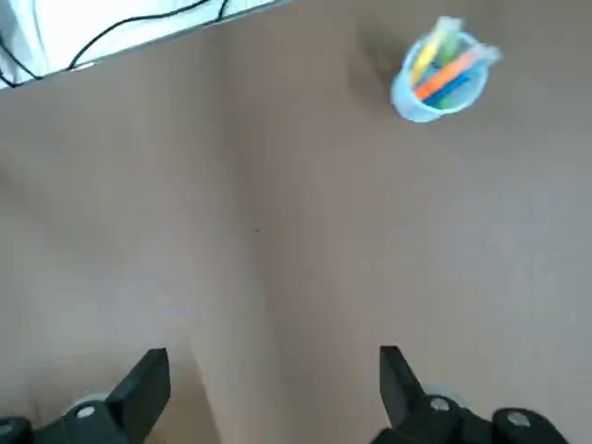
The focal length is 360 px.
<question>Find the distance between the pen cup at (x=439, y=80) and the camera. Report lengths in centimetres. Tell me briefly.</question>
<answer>It's about 41.7 centimeters away.</answer>
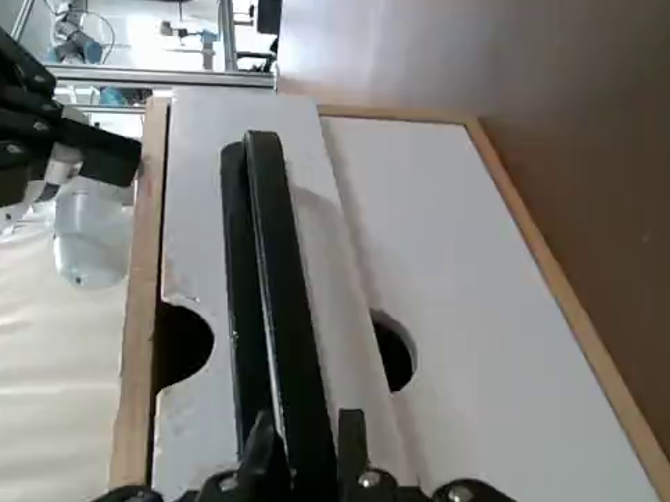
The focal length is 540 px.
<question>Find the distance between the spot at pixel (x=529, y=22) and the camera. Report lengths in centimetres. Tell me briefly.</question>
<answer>It's about 29.0 centimeters away.</answer>
